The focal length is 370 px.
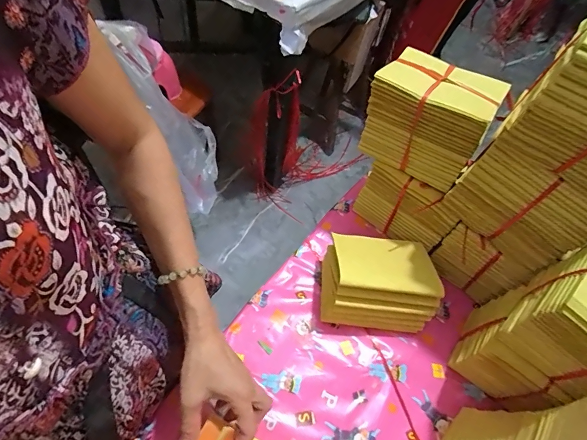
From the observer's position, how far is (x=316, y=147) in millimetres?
1806

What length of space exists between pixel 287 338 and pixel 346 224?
24.6 cm

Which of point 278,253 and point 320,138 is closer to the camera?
point 278,253

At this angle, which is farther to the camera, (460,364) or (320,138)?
(320,138)

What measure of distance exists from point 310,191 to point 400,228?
1.051m

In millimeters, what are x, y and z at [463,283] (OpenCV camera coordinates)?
(288, 107, 625)

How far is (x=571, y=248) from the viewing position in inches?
18.29

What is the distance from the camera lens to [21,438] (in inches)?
10.59

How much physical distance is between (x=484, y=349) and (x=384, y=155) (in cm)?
31.2

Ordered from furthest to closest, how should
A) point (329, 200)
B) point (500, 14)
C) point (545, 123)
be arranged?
point (500, 14) → point (329, 200) → point (545, 123)

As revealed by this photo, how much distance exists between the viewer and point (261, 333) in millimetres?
583

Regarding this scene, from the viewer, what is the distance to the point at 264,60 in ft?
5.666

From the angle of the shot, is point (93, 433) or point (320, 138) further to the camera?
point (320, 138)

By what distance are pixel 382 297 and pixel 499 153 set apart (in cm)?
24.9

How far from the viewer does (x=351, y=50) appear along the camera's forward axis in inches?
61.86

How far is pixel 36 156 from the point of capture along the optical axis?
0.654 ft

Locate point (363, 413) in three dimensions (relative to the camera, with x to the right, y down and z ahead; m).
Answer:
(0.103, 0.282, 0.537)

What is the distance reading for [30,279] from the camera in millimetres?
204

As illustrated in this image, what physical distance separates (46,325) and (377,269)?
42.7 centimetres

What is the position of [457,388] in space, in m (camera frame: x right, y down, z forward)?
(0.253, 0.260, 0.569)

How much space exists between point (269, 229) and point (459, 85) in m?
1.132

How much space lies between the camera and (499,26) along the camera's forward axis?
2.304 meters

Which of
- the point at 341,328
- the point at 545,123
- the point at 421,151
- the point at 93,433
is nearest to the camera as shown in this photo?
the point at 93,433
